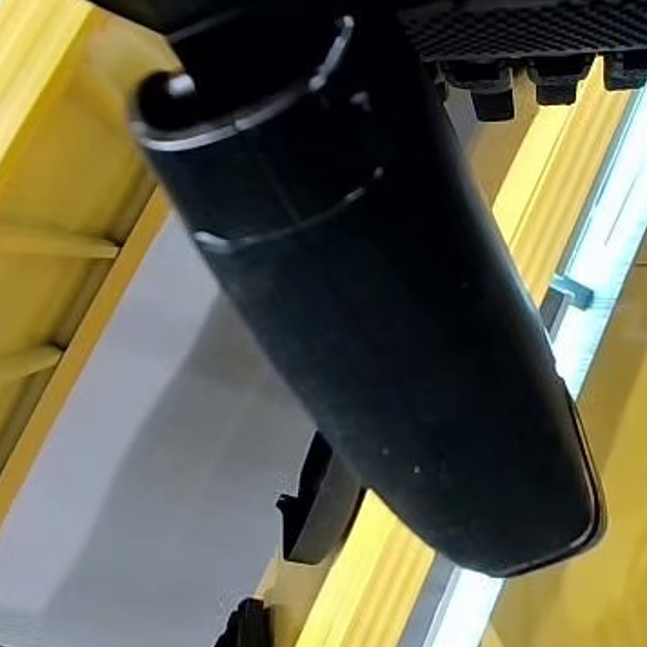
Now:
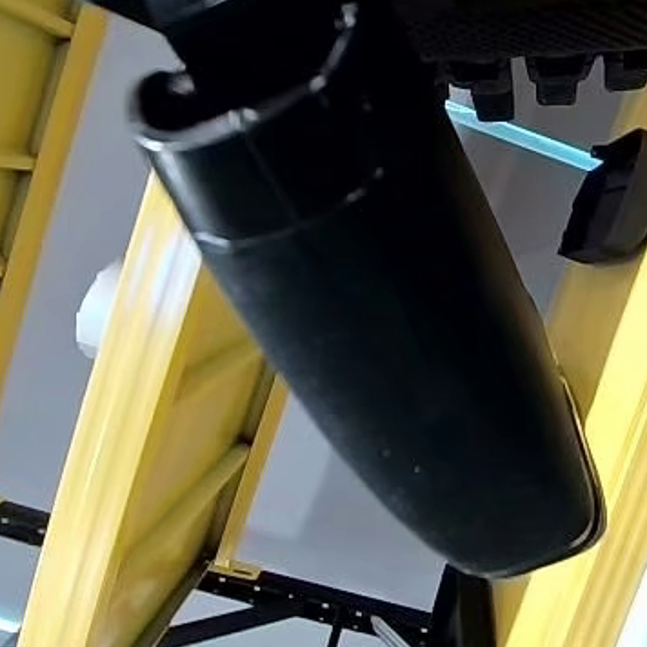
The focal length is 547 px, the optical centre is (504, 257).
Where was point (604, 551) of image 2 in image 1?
[374, 572]
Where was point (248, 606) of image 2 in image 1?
out of view
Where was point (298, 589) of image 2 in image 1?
out of view
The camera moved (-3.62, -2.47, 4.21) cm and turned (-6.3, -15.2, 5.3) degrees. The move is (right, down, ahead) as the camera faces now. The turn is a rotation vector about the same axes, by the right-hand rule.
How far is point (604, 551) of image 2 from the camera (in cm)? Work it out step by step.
Same point in image 1: (374, 572)
Lens distortion: small
With the camera's turn undone = (374, 572) rotated by (6.3, 15.2, -5.3) degrees = (549, 494)
Shift in y = 494 − 551 = -57 px
Pixels from centre = 494 − 257 = 237 px
Depth = (focal length × move down − pixels from centre × move ahead) ÷ shift = (547 × (-2.47) − 237 × 4.21) ÷ (-57) = (-1351.09 − 997.77) ÷ (-57) = -2348.86 ÷ (-57) = 41.2 cm
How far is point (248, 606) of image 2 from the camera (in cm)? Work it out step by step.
Same point in image 1: out of view, so can't triangulate
Depth ≈ 88.4 cm
